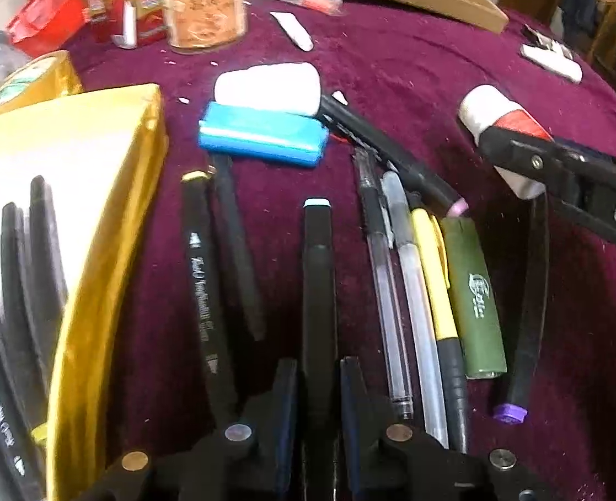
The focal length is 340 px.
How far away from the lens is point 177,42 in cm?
26.7

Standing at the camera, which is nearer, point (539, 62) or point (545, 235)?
point (545, 235)

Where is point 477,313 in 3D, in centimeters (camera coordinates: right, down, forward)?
(7.3, 2.6, 13.2)

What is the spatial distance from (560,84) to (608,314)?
0.354 m

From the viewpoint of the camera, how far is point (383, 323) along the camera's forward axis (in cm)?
13.6

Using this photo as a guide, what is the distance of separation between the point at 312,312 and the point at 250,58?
24.5 cm

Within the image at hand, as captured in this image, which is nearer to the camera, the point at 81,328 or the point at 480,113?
the point at 81,328

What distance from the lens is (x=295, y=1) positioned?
1.182 feet

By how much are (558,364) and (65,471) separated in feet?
0.687

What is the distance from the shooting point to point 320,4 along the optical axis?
35.2cm

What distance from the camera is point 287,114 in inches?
7.25

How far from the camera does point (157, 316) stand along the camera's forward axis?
136 mm

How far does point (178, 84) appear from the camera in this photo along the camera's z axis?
0.243 metres

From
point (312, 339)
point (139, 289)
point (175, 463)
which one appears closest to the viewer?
point (175, 463)

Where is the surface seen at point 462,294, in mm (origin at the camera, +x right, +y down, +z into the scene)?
(68, 19, 137)

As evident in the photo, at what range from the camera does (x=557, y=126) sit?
0.830ft

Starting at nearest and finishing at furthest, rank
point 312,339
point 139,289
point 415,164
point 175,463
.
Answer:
point 175,463
point 312,339
point 139,289
point 415,164

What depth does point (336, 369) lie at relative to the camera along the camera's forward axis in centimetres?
11.3

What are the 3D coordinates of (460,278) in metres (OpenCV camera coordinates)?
(0.068, 0.012, 0.142)

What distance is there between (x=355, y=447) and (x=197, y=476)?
38mm

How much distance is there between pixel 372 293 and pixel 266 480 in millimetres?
97

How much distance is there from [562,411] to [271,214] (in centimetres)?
17.7

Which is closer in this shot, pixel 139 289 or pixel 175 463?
pixel 175 463
